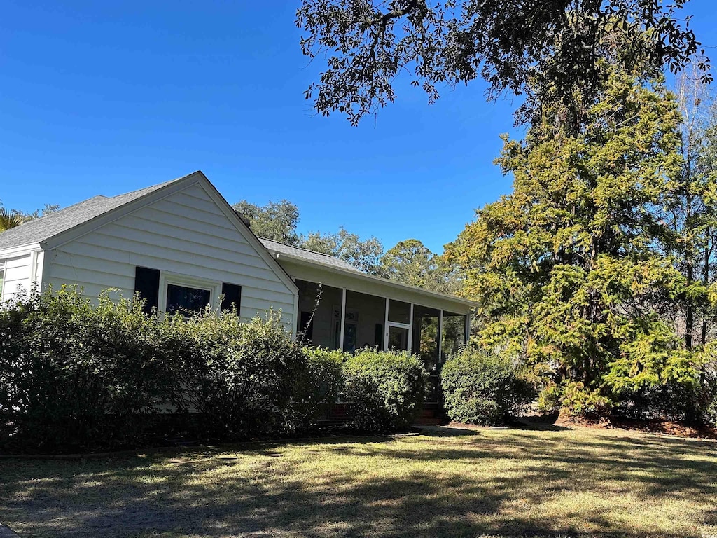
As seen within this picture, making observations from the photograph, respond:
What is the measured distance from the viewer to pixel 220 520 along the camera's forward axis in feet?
13.9

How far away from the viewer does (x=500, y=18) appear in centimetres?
721

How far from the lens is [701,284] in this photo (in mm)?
13828

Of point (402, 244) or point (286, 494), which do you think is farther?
point (402, 244)

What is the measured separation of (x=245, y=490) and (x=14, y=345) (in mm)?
3136

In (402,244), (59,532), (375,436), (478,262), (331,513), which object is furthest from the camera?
(402,244)

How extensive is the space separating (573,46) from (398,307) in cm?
1168

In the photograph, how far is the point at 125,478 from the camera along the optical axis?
5594mm

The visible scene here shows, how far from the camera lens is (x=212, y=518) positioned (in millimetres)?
4281

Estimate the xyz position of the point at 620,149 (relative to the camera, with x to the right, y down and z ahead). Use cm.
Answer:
(665, -303, 1416)

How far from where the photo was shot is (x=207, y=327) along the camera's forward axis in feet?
25.8

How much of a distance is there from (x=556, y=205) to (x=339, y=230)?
2672cm

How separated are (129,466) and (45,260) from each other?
3390mm

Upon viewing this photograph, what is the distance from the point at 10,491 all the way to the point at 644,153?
14964mm

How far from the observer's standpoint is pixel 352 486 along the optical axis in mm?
5566

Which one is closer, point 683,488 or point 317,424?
point 683,488

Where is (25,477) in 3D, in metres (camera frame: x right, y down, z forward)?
(-3.21, 2.01, 5.39)

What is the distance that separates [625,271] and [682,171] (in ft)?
17.6

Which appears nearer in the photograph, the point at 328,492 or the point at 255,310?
the point at 328,492

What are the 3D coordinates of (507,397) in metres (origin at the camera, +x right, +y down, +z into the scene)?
(3.41, 2.94, 12.79)

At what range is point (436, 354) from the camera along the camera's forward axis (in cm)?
1750

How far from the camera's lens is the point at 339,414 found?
10438 millimetres

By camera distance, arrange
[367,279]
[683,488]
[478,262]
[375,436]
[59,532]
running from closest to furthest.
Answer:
[59,532], [683,488], [375,436], [367,279], [478,262]
